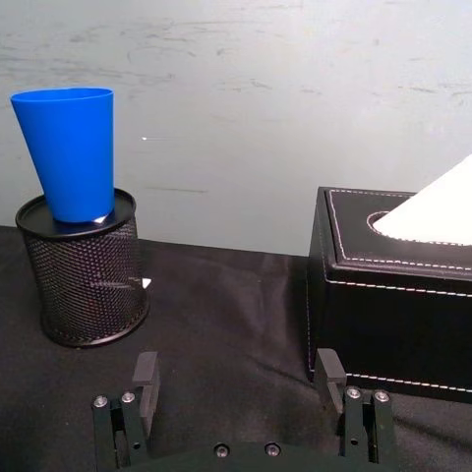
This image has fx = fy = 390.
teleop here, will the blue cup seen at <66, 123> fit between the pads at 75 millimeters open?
yes
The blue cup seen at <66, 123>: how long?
approx. 93 millimeters
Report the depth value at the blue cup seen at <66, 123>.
approx. 227 millimeters
